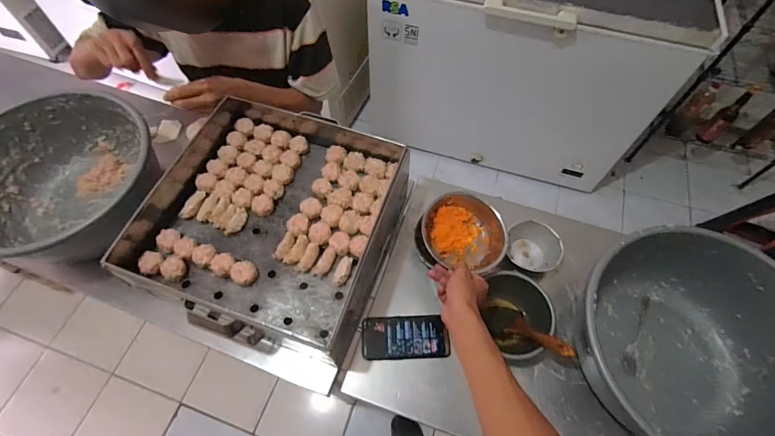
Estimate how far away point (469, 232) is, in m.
0.684
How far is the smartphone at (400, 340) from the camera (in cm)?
71.3
